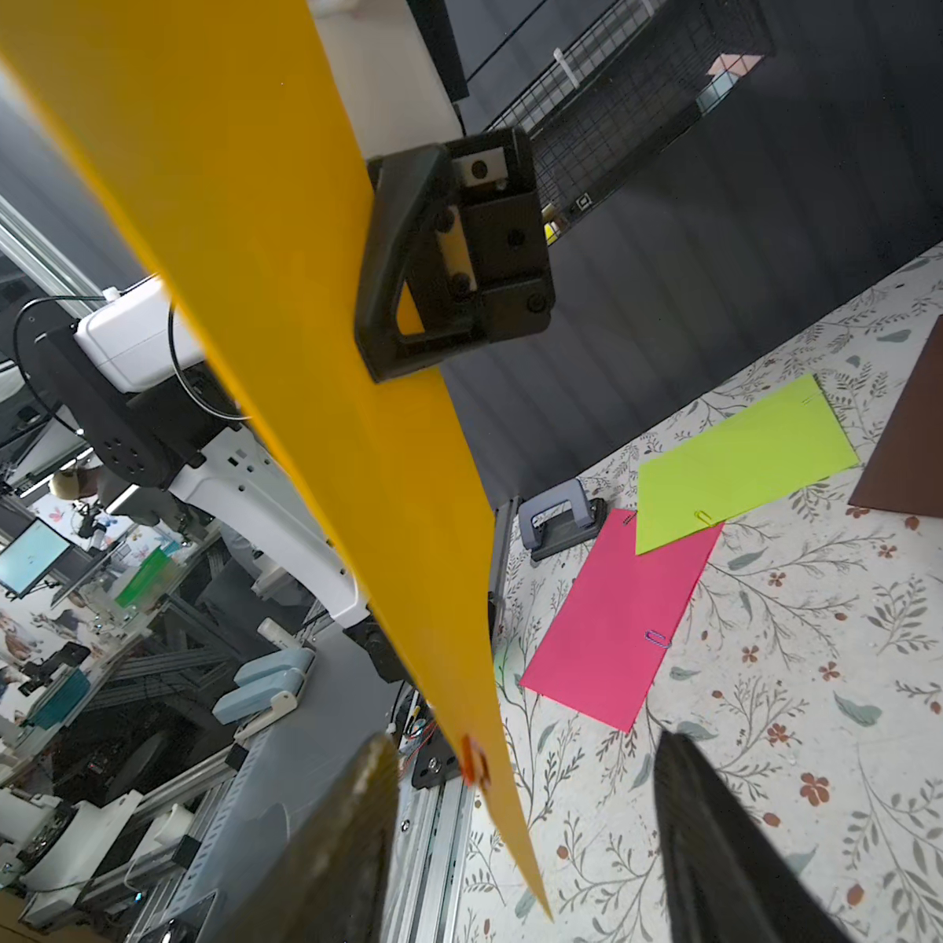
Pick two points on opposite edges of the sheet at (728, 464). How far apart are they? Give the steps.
Physical size ≈ 20.7 cm
Opposite edges: (639, 503), (836, 418)
Size in pixels = √((836 − 639)² + (503 − 418)²) = 215 px
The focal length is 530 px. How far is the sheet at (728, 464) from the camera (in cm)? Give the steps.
Distance from the camera = focal length × physical size / size in pixels = 530 × 20.7 / 215 = 51.0 cm
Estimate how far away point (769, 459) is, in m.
0.504
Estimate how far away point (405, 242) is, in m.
0.145
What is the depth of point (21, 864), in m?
0.795
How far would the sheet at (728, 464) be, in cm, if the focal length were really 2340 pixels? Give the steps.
Distance from the camera = focal length × physical size / size in pixels = 2340 × 20.7 / 215 = 225.3 cm
